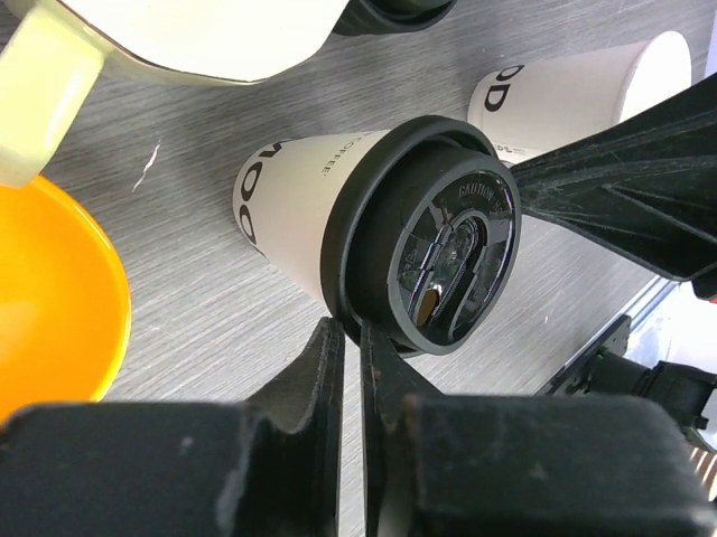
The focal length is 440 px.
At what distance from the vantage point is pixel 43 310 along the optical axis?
0.160 metres

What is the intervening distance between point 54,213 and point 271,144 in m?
0.107

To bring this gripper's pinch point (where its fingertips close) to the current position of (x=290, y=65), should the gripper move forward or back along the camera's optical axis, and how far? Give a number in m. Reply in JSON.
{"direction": "back", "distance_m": 0.044}

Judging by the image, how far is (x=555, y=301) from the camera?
0.478m

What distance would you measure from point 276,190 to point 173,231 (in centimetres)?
6.5

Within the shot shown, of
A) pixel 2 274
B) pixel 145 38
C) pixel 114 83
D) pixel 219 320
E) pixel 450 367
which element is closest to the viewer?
pixel 145 38

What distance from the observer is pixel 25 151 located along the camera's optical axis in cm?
9.0

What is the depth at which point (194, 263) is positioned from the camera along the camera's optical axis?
0.220 m

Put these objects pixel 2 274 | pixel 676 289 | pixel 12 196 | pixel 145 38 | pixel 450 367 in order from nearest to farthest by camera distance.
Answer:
1. pixel 145 38
2. pixel 12 196
3. pixel 2 274
4. pixel 450 367
5. pixel 676 289

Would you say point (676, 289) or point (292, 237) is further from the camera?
point (676, 289)

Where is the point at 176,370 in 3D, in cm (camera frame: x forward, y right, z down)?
(23.1, -9.6, 5.3)

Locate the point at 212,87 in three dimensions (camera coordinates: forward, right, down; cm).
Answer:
(20.2, -6.8, -8.5)

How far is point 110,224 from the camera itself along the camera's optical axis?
0.630ft

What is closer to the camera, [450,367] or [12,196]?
[12,196]

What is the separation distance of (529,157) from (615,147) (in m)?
0.138

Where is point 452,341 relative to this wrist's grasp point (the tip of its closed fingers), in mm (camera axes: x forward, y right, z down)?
(7, 36, 7)

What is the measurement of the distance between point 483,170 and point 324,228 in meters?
0.054

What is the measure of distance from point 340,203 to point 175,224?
110 mm

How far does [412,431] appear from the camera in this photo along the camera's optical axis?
3.6 cm

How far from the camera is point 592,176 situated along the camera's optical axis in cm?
15.2

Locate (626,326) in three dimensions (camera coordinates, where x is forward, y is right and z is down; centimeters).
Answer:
(61.8, 37.9, 7.8)

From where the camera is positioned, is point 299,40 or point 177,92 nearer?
point 299,40

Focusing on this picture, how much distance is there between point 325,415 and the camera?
0.072 m

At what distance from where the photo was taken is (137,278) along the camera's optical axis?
0.205 metres

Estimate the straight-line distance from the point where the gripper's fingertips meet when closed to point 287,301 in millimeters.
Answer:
119

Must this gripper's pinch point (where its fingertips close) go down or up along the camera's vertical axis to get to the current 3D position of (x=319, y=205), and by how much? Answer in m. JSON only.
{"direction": "up", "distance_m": 0.040}

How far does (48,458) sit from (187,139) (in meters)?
0.194
